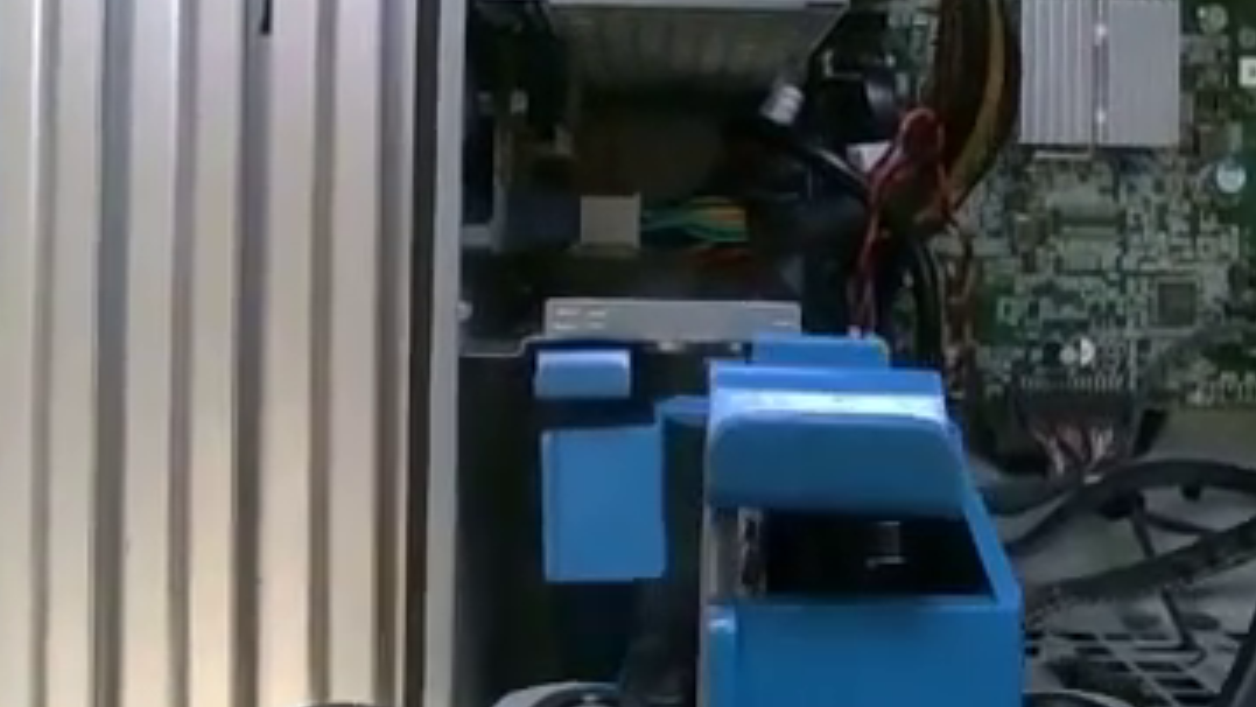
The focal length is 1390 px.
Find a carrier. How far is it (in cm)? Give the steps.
Position in the image: (858, 680)
Edge pixels: (697, 684), (1023, 684)
Size in pixels = 1023 - 697 = 326 px
Real size ≈ 2.5 cm
Depth = focal length · real size / size in pixels = 1390 · 2.5 / 326 = 10.7 cm
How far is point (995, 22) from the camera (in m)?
0.311
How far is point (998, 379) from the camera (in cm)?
37.6
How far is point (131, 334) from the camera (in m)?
0.384
